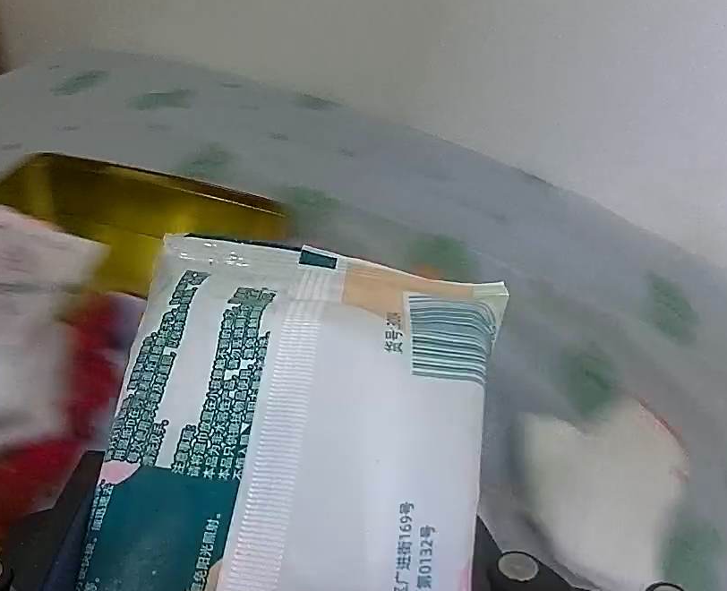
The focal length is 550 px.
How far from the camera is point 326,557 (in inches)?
3.37

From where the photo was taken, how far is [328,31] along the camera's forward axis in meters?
0.464

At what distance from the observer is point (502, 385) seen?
28.6cm

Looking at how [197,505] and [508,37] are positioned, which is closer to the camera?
[197,505]

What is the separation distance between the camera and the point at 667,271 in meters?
0.390

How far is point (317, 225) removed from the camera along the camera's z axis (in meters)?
0.362

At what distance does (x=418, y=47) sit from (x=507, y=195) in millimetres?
144

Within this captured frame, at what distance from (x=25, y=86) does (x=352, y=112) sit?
358mm

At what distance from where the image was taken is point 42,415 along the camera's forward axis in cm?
18.2

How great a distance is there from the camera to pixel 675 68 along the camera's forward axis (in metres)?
0.343

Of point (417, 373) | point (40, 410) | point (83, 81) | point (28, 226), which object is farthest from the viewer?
point (83, 81)

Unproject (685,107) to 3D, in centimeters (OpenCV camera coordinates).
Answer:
(25.2, -14.1, 35.4)

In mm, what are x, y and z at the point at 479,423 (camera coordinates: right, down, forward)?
(23, 25, 106)

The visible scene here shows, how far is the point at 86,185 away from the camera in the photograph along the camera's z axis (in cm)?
31.1

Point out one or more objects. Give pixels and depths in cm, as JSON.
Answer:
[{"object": "white sock", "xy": [602, 490], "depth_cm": 22.0}, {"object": "wet wipes pack", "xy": [298, 499], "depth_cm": 9.2}, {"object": "gold tin", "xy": [110, 194], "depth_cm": 31.6}]

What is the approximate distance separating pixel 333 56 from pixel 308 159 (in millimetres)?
127

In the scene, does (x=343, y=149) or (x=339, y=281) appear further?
(x=343, y=149)

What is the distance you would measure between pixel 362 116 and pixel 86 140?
24.4 cm
